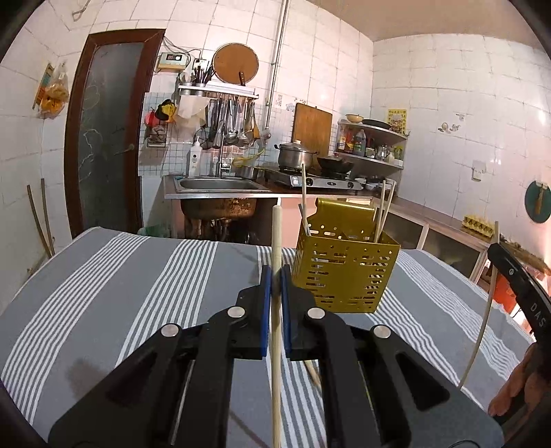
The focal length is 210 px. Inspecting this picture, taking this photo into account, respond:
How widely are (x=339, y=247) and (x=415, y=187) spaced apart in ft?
6.66

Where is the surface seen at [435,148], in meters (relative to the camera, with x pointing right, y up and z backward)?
(1.535, 0.679, -1.534)

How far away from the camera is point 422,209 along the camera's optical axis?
4.923 feet

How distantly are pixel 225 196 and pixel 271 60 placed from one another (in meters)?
1.28

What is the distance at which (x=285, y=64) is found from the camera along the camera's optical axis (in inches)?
58.17

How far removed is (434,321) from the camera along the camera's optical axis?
276mm

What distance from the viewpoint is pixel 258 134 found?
152.1cm

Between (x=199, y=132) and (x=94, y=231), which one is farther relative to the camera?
(x=199, y=132)

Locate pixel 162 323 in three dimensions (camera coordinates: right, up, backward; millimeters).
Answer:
(-153, -141, -235)

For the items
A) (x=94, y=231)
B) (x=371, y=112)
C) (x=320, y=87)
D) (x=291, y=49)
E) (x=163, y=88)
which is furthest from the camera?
(x=371, y=112)

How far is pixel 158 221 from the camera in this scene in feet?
4.68

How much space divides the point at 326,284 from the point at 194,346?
10.48 inches

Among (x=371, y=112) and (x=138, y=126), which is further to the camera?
(x=371, y=112)

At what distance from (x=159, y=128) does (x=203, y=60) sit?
60.8 cm

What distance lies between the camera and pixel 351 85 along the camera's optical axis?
1884mm

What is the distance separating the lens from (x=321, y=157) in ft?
5.38

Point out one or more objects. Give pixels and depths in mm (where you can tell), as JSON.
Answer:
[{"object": "pale wooden chopstick", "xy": [276, 227]}, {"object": "dark door", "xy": [103, 138], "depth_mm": 1037}, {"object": "pot", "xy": [296, 155], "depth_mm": 1388}, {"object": "yellow perforated holder", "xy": [344, 272], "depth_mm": 293}, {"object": "steel sink", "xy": [217, 186]}]

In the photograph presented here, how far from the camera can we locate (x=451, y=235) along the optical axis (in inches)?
41.62
